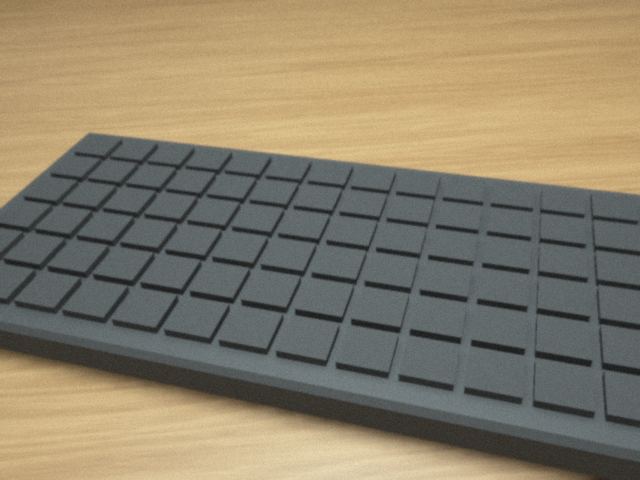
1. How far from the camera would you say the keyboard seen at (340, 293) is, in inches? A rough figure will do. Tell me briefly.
About 9 inches.
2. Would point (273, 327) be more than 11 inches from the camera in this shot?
no
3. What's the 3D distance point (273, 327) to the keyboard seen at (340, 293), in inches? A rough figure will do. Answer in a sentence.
It comes to 1 inch.
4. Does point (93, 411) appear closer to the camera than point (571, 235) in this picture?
yes
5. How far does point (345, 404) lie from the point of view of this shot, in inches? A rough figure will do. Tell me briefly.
Around 7 inches.
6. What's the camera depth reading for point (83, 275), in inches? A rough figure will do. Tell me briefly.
Somewhere near 9 inches.
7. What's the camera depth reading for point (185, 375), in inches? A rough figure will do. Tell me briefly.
8 inches.
